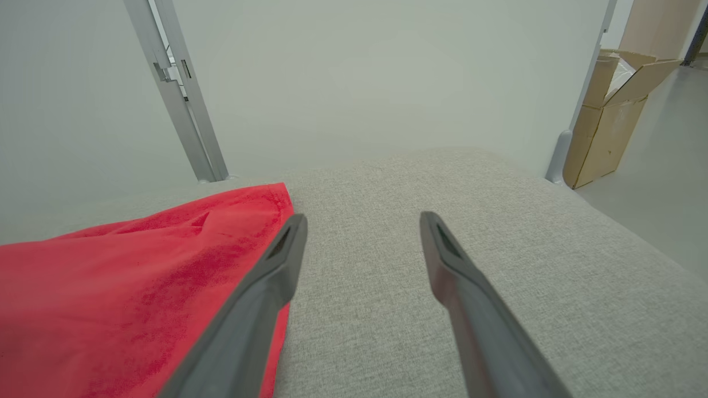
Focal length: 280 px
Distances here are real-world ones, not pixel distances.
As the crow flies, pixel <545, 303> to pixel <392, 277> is 0.109 meters.
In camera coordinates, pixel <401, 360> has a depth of 0.170 meters.
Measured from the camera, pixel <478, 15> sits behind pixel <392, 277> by 0.385 meters.
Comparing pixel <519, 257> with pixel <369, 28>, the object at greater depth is pixel <369, 28>.
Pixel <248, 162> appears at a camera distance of 0.678 meters.
